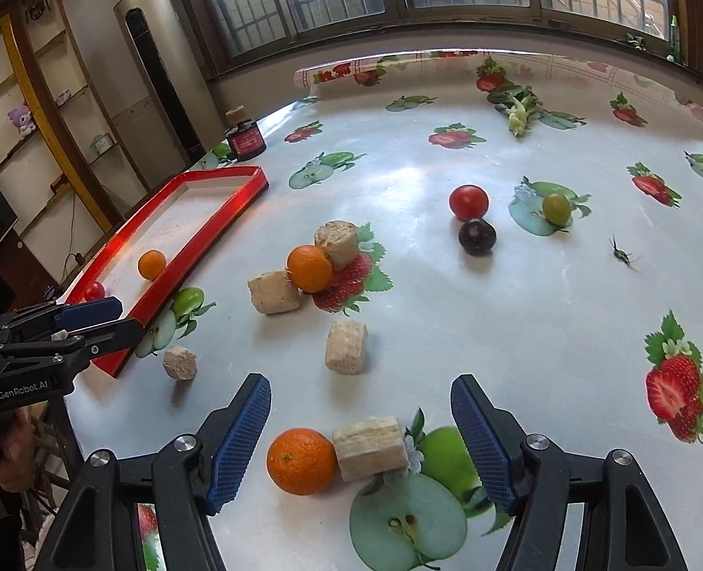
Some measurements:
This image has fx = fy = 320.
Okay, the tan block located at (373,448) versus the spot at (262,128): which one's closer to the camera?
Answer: The tan block located at (373,448).
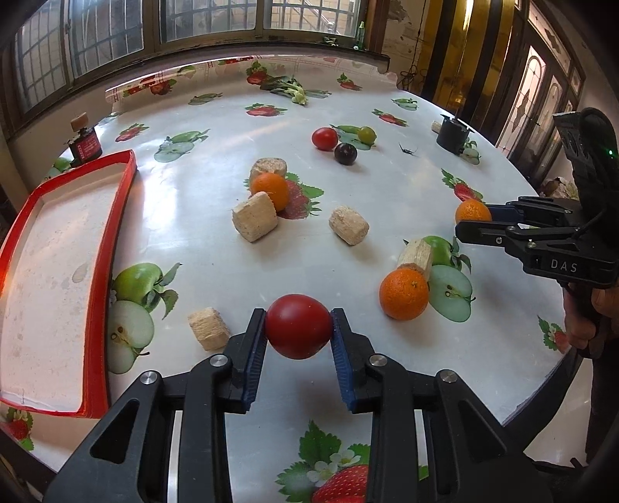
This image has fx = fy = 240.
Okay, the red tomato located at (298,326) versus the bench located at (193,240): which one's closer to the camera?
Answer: The red tomato.
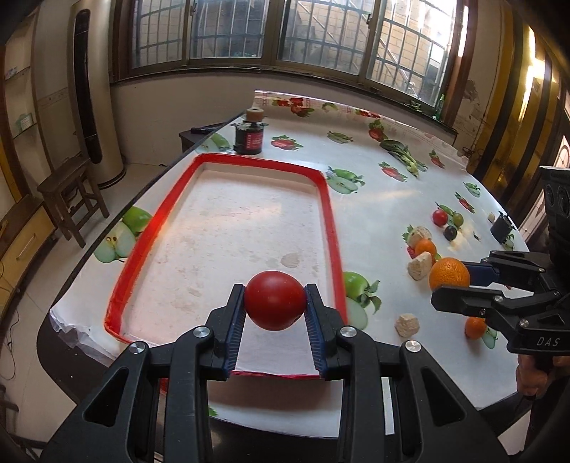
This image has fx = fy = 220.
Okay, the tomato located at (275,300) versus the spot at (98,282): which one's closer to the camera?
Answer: The tomato located at (275,300).
